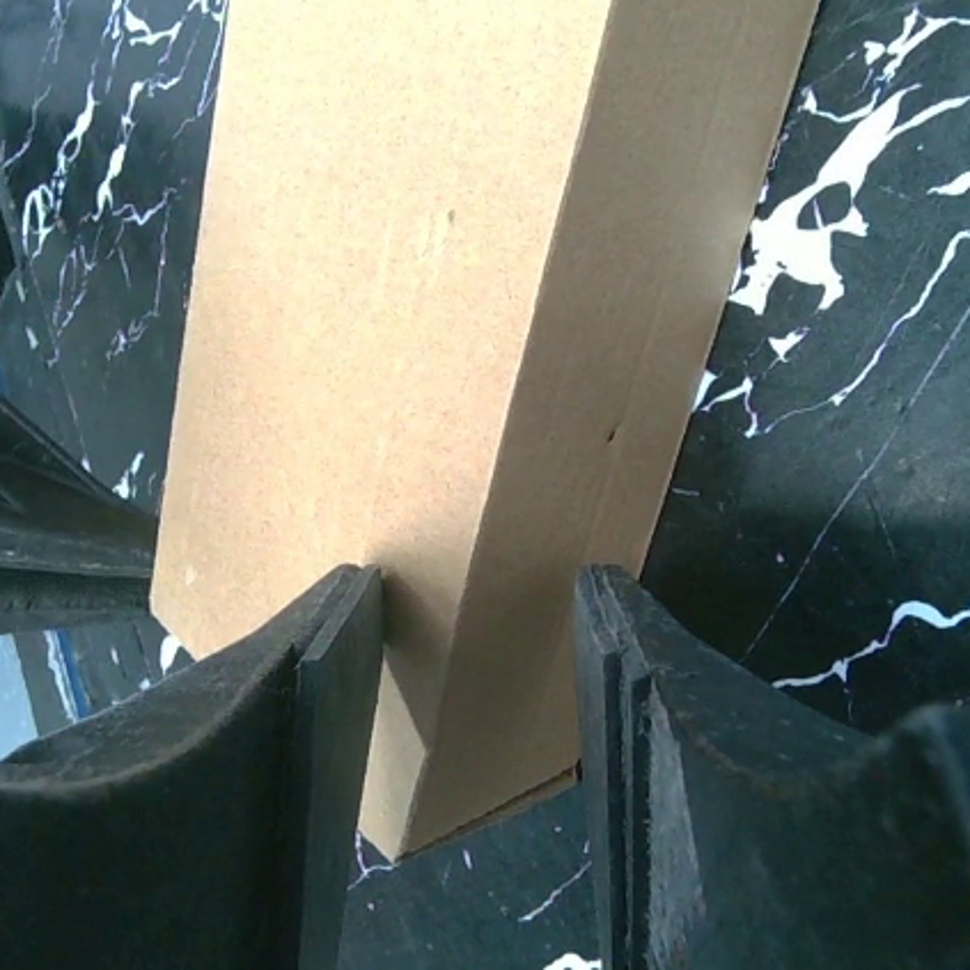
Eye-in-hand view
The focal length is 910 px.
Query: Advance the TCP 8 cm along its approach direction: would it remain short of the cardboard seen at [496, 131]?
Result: no
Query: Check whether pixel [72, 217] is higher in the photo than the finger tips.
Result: yes
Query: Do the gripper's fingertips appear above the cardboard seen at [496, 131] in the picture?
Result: no
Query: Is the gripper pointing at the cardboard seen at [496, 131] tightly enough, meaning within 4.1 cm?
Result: no
